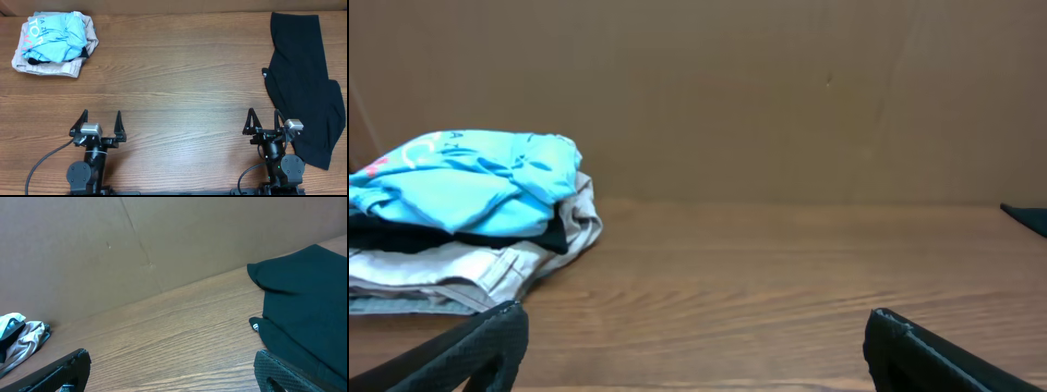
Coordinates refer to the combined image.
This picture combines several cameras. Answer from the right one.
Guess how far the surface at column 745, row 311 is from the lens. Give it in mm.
397 mm
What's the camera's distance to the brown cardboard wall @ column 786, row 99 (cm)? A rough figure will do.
57 cm
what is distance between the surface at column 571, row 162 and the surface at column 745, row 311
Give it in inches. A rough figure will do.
11 in
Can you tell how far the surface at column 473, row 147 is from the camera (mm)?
403 mm
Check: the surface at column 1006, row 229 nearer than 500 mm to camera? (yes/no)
no
